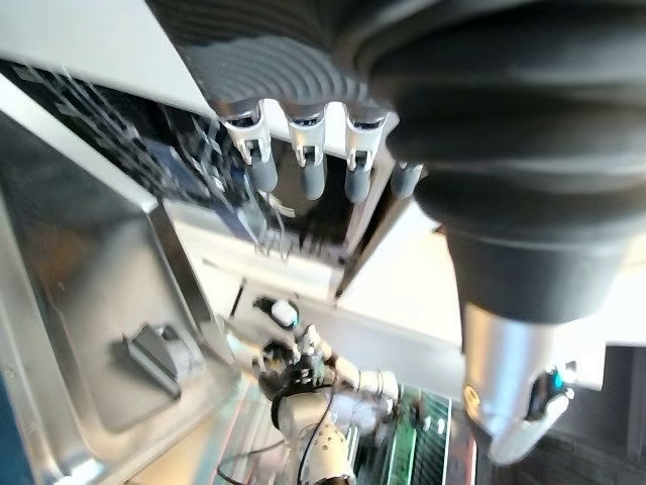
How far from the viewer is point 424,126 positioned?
0.213 ft

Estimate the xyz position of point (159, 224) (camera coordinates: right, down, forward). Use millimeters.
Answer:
(-374, -80, 699)

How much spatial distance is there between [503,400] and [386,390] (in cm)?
109.5

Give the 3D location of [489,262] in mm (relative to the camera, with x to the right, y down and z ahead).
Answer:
(40, 0, 79)

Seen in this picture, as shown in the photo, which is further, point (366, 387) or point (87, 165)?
point (366, 387)

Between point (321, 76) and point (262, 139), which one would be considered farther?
point (262, 139)

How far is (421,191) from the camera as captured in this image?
8.0 centimetres

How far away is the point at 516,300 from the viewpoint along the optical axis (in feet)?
0.27

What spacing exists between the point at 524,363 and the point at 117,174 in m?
0.71

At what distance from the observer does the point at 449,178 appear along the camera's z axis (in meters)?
0.07

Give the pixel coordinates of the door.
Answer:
[71,303]

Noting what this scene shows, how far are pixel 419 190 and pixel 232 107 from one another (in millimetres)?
64

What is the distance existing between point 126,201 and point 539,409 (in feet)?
2.40

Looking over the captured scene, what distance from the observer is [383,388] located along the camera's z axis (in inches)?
44.29

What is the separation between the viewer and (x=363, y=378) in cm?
112.4

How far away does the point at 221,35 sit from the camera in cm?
7.1

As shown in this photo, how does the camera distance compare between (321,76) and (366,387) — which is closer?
(321,76)

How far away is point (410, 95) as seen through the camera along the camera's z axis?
2.47 inches
